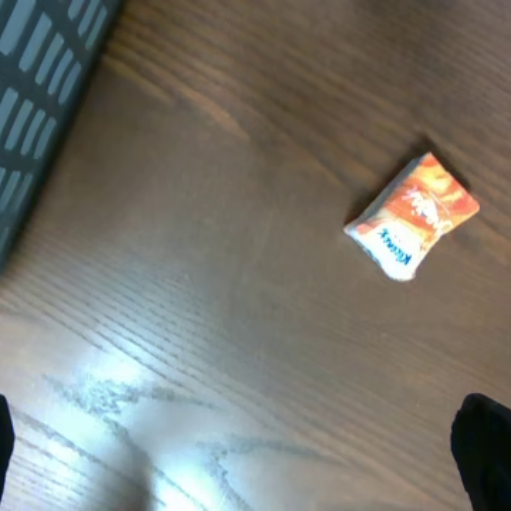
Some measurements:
how wide would u say the orange snack packet is
0.047 m
Check the length of the orange snack packet.
0.074 m
